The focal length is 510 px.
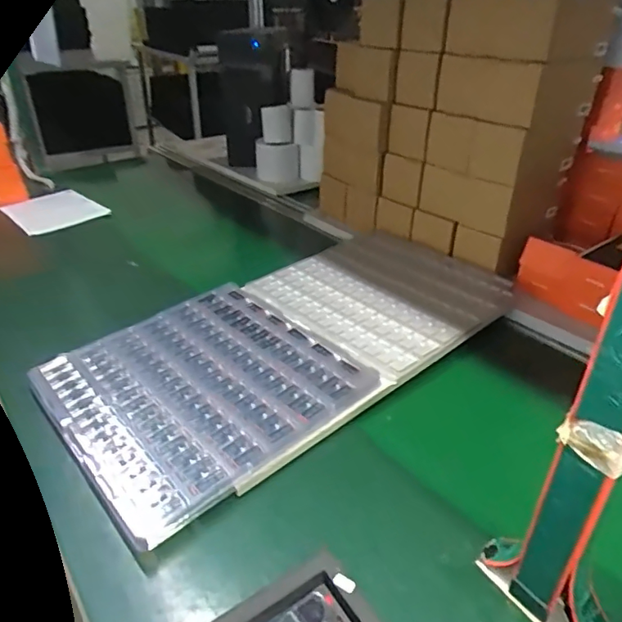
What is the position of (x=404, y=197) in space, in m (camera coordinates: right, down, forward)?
(0.213, -0.257, 1.152)

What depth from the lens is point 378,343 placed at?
2.796 ft

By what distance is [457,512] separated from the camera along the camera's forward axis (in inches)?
28.14

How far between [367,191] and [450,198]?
26.6cm

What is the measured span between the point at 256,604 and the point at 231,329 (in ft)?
1.585

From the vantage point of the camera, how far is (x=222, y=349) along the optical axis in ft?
2.788

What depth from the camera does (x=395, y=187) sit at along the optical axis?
1.174m

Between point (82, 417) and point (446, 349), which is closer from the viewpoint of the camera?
point (82, 417)

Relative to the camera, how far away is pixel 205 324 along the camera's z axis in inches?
35.99

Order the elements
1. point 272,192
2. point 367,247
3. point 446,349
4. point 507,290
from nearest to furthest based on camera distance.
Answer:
point 446,349 → point 507,290 → point 367,247 → point 272,192

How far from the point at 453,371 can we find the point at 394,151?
0.529 m

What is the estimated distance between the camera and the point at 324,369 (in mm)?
781

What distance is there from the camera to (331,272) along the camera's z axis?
1.074m

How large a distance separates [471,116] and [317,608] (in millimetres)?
845

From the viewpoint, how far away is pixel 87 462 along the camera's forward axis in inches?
25.85

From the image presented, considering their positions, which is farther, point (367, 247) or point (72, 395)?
point (367, 247)

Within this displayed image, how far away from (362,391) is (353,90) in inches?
33.27

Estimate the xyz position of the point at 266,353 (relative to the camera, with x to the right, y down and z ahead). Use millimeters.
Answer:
(-73, 69, 829)

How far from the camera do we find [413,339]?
856 mm

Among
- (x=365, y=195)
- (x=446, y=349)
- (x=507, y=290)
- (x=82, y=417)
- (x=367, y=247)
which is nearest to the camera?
(x=82, y=417)

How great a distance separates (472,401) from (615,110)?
69.0cm

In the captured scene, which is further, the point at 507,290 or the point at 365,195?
the point at 365,195

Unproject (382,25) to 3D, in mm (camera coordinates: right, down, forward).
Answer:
(152, -607, 1080)
